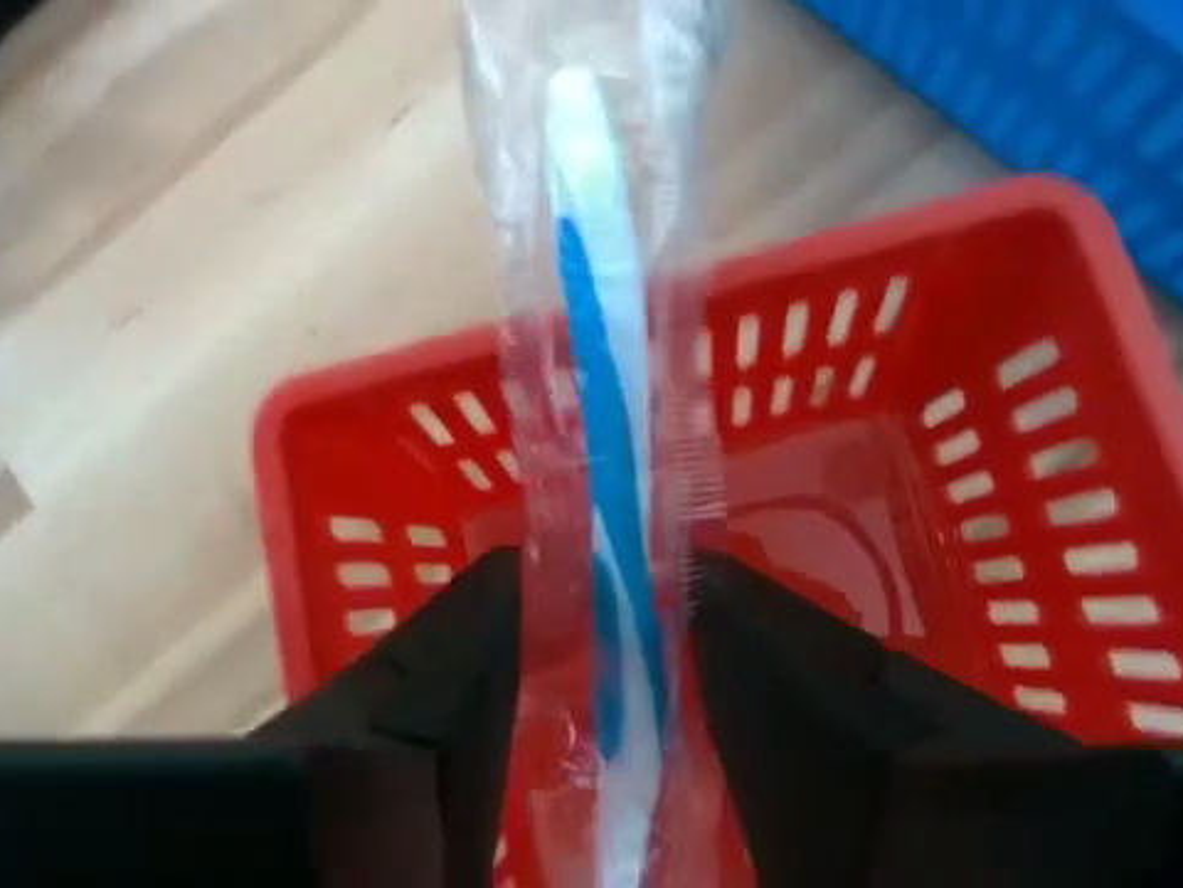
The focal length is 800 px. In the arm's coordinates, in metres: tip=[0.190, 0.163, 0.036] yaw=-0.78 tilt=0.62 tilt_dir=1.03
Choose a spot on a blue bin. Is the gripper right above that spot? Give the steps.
Blue bin: pixel (1147, 97)
Where the gripper would land: (610, 590)
Gap right in the image ≈ 0.077 m
Gap up in the image ≈ 0.067 m
Image right, in the arm's axes = (cos(yaw), sin(yaw)) = (cos(-0.78), sin(-0.78)) = (0.711, -0.703)
Image up, in the arm's axes = (-sin(yaw), cos(yaw)) = (0.703, 0.711)
Move = gap right × image right + gap up × image up = 0.077 × (0.711, -0.703) + 0.067 × (0.703, 0.711) = (0.102, -0.006) m
Target = tip + move = (0.190, 0.163) + (0.102, -0.006) = (0.292, 0.157) m
Distance to move = √(0.102² + (-0.006)²) = 0.102 m
Lined up (within 0.02 m)? 0.102 ≥ 0.02, so no
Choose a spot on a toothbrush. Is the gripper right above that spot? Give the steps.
Toothbrush: pixel (592, 218)
Where the gripper would land: (610, 590)
Gap right in the image ≈ 0.003 m
Gap up in the image ≈ 0.035 m
Image right, in the arm's axes = (cos(yaw), sin(yaw)) = (cos(-0.78), sin(-0.78)) = (0.711, -0.703)
Image up, in the arm's axes = (-sin(yaw), cos(yaw)) = (0.703, 0.711)
Move = gap right × image right + gap up × image up = 0.003 × (0.711, -0.703) + 0.035 × (0.703, 0.711) = (0.027, 0.023) m
Target = tip + move = (0.190, 0.163) + (0.027, 0.023) = (0.217, 0.186) m
Distance to move = √(0.027² + 0.023²) = 0.035 m
Lined up (within 0.02 m)? 0.035 ≥ 0.02, so no
